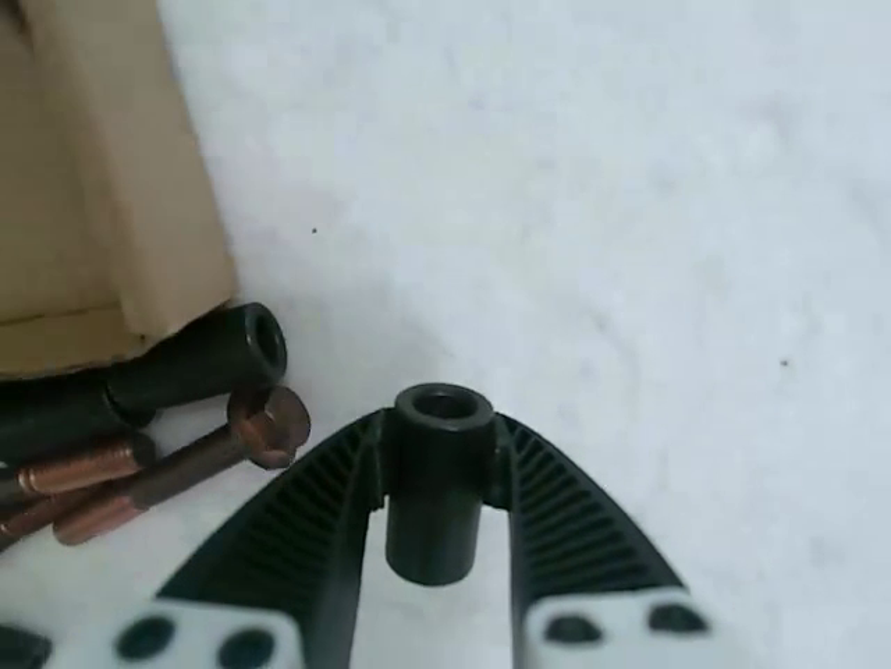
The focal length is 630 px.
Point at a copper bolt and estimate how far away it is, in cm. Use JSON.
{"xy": [266, 423], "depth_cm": 13.6}
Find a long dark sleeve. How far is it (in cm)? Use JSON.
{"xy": [196, 363], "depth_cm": 13.0}
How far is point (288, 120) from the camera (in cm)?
12.7
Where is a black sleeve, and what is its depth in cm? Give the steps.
Location: (435, 488)
Endpoints: (420, 585), (450, 385)
Size in the image = √((450 - 420)² + (585 - 385)²) = 202 px
Actual size ≈ 4.0 cm
Depth = focal length × actual size / size in the image = 630 × 4.0 / 202 = 12.5 cm
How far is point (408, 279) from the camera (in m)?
0.137
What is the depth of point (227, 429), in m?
0.142
